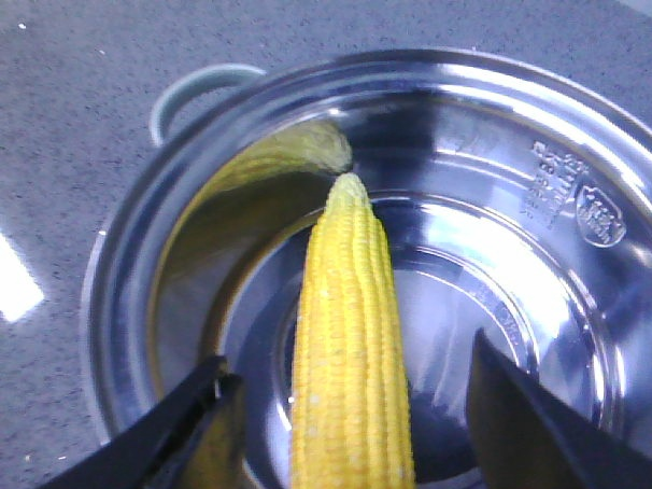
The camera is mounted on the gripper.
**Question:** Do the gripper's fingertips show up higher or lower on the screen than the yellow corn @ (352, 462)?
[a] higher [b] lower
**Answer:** [a] higher

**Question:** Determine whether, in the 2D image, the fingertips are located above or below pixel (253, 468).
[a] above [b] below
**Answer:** [a] above

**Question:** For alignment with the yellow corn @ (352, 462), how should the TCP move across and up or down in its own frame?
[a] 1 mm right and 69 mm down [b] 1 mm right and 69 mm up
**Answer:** [a] 1 mm right and 69 mm down

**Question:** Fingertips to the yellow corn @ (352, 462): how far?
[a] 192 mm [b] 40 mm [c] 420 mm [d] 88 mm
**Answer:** [d] 88 mm

